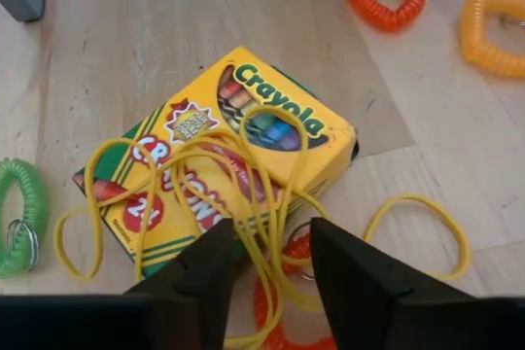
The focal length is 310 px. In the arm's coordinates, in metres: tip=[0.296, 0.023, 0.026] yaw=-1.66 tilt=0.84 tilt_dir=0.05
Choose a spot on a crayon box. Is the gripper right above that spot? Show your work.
Crayon box: at (242, 84)
Going straight down, the gripper lands at: (272, 235)
Gap right in the image ≈ -0.010 m
Gap up in the image ≈ 0.070 m
Image right, in the arm's axes = (cos(yaw), sin(yaw)) = (cos(-1.66), sin(-1.66)) = (-0.089, -0.996)
Image up, in the arm's axes = (-sin(yaw), cos(yaw)) = (0.996, -0.089)
Move = gap right * image right + gap up * image up = -0.010 * (-0.089, -0.996) + 0.070 * (0.996, -0.089) = (0.071, 0.004) m
Goal = tip + move = (0.296, 0.023) + (0.071, 0.004) = (0.367, 0.027) m
Length of the move = sqrt(0.071^2 + 0.004^2) = 0.071 m
Lined up (within 0.02 m)? 0.071 >= 0.02, so no
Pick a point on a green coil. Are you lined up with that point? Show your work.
Green coil: at (4, 258)
Going straight down, the gripper lands at: (272, 235)
Gap right in the image ≈ -0.122 m
Gap up in the image ≈ -0.003 m
Image right, in the arm's axes = (cos(yaw), sin(yaw)) = (cos(-1.66), sin(-1.66)) = (-0.089, -0.996)
Image up, in the arm's axes = (-sin(yaw), cos(yaw)) = (0.996, -0.089)
Move = gap right * image right + gap up * image up = -0.122 * (-0.089, -0.996) + (-0.003) * (0.996, -0.089) = (0.008, 0.122) m
Goal = tip + move = (0.296, 0.023) + (0.008, 0.122) = (0.304, 0.145) m
Length of the move = sqrt(0.008^2 + 0.122^2) = 0.122 m
Lined up (within 0.02 m)? 0.122 >= 0.02, so no
